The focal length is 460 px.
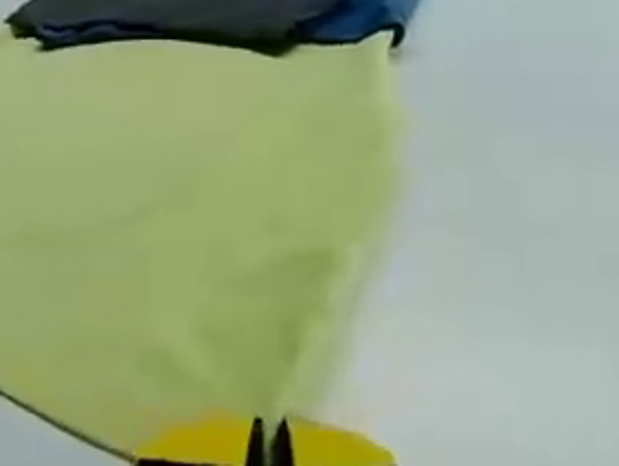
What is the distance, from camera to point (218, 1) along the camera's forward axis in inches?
11.87

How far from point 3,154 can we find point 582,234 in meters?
0.28

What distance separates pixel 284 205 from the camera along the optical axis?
175 millimetres

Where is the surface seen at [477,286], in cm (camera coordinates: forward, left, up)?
(15.3, -5.8, -1.9)

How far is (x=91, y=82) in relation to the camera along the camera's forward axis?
248 millimetres

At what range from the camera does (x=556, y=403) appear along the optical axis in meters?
0.12

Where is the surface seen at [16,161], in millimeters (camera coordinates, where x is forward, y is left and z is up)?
(202, 151, 35)

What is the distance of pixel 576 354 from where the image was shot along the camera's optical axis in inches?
5.22

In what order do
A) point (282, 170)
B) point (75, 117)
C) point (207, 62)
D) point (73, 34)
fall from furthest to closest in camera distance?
point (73, 34) > point (207, 62) > point (75, 117) > point (282, 170)

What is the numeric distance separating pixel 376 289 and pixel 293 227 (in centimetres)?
3.8

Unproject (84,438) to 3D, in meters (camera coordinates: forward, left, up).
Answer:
(0.121, 0.068, -0.065)

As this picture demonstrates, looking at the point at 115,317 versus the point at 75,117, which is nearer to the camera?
the point at 115,317

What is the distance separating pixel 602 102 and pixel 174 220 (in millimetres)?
234

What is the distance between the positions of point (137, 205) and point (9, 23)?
303mm

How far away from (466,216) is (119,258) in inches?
5.21

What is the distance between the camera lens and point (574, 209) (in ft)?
0.56

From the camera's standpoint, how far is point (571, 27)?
10.91 inches

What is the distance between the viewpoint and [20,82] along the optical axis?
0.26m

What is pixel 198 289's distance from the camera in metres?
0.15

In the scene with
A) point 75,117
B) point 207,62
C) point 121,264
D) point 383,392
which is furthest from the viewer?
point 207,62

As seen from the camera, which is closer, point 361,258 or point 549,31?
point 361,258

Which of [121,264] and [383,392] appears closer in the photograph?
[383,392]
